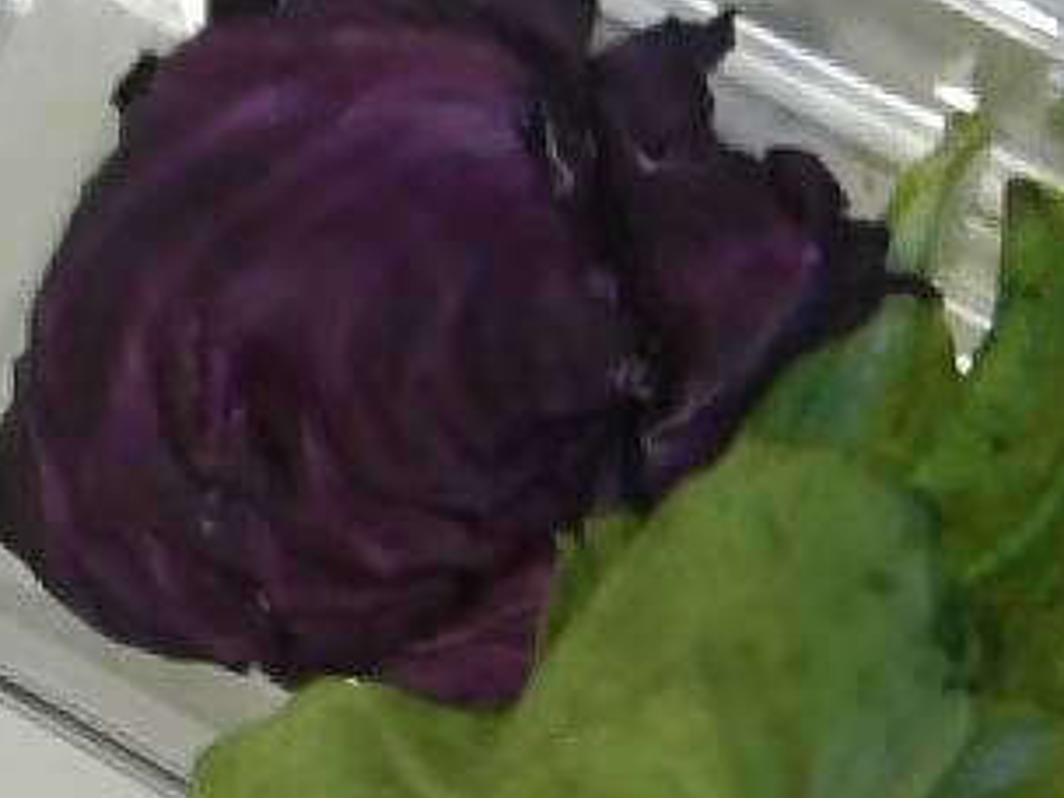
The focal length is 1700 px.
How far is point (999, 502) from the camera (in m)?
0.215
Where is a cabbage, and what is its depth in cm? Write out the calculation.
Location: (418, 278)
Opposite edges: (100, 627), (639, 39)
Span in the image = sqrt((639 - 100)^2 + (627 - 39)^2) = 798 px
Physical span ≈ 10.5 cm
Depth = focal length * physical span / span in the image = 1700 * 10.5 / 798 = 22.4 cm
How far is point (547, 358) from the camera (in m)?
0.217
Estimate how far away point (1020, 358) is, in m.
0.223
